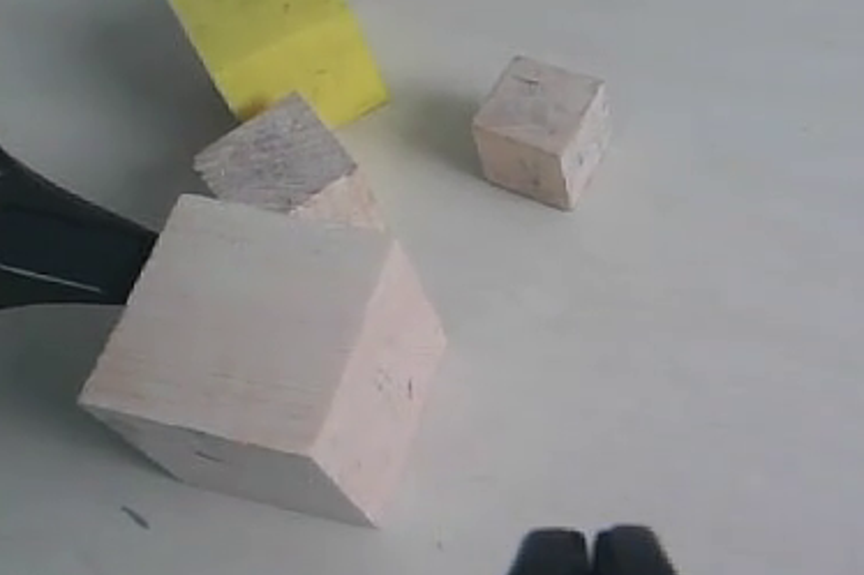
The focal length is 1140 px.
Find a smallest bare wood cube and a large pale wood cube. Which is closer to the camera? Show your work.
Smallest bare wood cube: at (541, 132), depth ≈ 43.5 cm
Large pale wood cube: at (269, 359), depth ≈ 35.5 cm
Compare the depths: 35.5 < 43.5
Closer to the camera: large pale wood cube
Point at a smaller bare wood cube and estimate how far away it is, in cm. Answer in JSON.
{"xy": [280, 162], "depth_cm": 41.8}
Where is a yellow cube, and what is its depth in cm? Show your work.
Location: (273, 31)
Edge pixels: (213, 76), (346, 1)
Span in the image = sqrt((346 - 213)^2 + (76 - 1)^2) = 153 px
Real span ≈ 5.9 cm
Distance from the camera = focal length * real span / span in the image = 1140 * 5.9 / 153 = 44.0 cm
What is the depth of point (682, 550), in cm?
39.4
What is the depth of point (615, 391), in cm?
42.5
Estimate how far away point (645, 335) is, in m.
0.435
